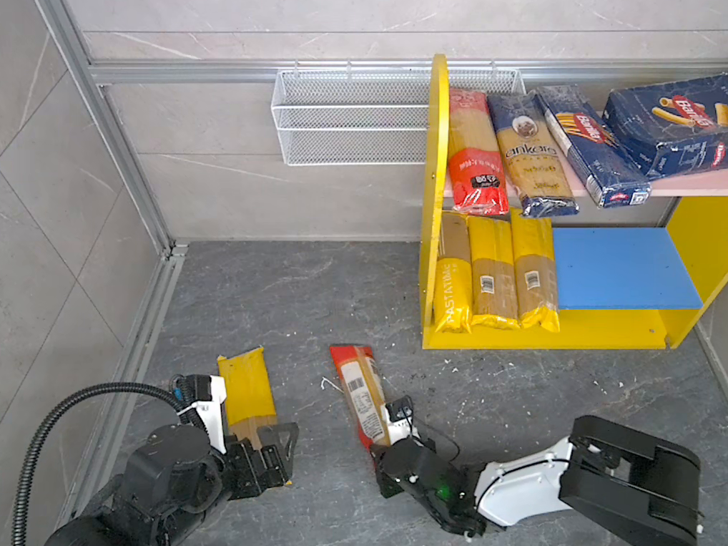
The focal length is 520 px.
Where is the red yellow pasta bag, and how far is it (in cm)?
(478, 184), 68.2 cm
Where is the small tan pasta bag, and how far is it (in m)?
(249, 407), 0.951 m
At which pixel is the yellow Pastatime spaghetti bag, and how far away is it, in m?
(454, 278), 0.927 m
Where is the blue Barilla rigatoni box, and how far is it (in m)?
(697, 124), 0.731 m
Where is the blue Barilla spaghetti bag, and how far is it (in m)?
(618, 175), 0.690 m
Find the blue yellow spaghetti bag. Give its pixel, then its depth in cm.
(538, 173), 71.1 cm
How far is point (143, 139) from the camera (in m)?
1.06
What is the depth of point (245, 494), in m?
0.58
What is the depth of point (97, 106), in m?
0.96
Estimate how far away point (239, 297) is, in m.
1.13
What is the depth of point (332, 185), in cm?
115.4
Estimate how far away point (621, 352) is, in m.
1.03
